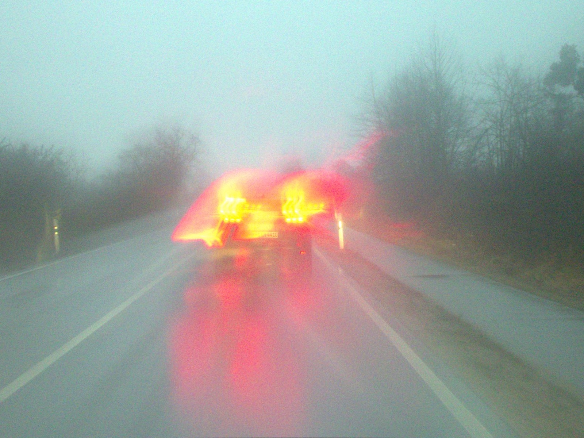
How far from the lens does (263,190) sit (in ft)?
70.8

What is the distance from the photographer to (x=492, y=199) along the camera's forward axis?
136 ft

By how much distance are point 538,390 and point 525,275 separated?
17.0 m

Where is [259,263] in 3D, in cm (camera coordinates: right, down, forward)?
(-56, 76, 2144)

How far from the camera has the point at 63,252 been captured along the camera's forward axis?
37.1 metres

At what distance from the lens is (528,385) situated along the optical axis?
36.5ft

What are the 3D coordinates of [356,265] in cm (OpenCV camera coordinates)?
(110, 79, 2139)

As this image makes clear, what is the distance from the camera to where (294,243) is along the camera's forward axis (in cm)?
2143

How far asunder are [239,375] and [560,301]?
18.3 ft

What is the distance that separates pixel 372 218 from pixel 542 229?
9765mm

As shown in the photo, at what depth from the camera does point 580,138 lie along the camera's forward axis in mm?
51906

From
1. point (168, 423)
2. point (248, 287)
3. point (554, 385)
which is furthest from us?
point (248, 287)

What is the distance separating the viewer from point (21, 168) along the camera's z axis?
5019 centimetres

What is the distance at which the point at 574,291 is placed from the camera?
22621 mm

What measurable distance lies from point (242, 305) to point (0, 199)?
26.4m

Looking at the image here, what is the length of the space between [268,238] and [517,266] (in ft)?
27.5

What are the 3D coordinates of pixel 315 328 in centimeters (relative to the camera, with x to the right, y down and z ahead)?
(39, 186, 2137)

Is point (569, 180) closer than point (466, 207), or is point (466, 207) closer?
point (466, 207)

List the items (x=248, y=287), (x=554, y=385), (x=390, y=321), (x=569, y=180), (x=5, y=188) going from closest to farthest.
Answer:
1. (x=554, y=385)
2. (x=390, y=321)
3. (x=248, y=287)
4. (x=5, y=188)
5. (x=569, y=180)

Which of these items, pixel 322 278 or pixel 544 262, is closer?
pixel 322 278

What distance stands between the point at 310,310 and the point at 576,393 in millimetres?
10561

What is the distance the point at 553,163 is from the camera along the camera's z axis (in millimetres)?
56721

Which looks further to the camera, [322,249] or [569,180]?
[569,180]
